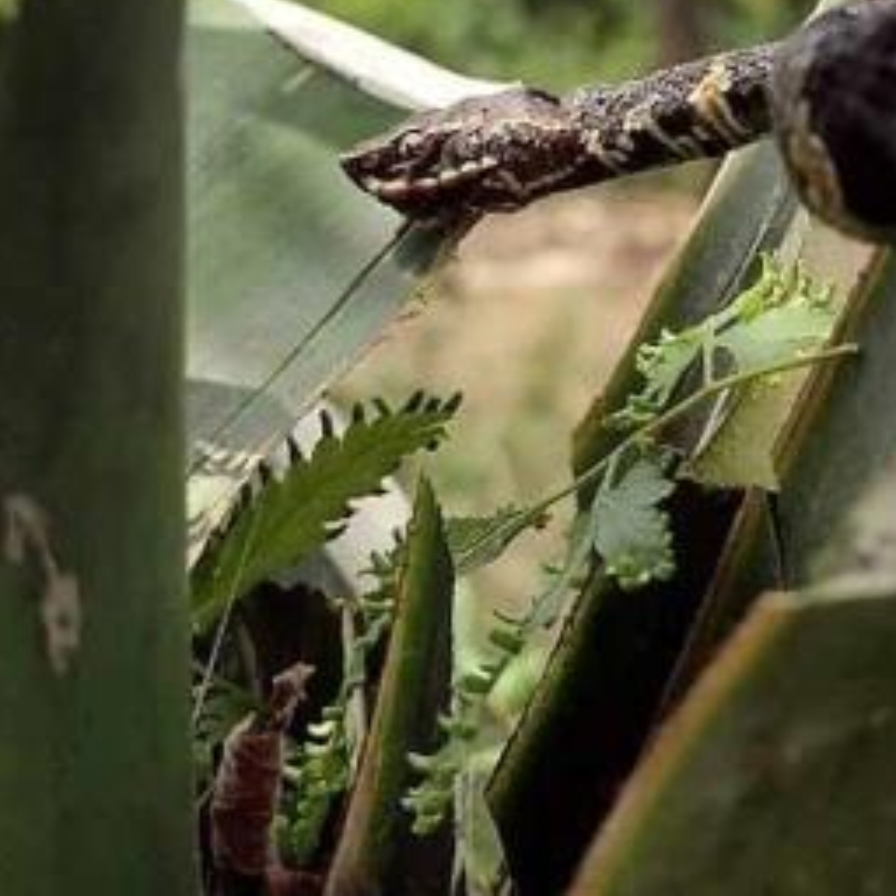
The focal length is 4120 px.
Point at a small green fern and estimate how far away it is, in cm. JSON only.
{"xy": [309, 498], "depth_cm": 59.4}
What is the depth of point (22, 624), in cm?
49.1
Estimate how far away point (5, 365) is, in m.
0.477
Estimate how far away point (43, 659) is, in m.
0.495
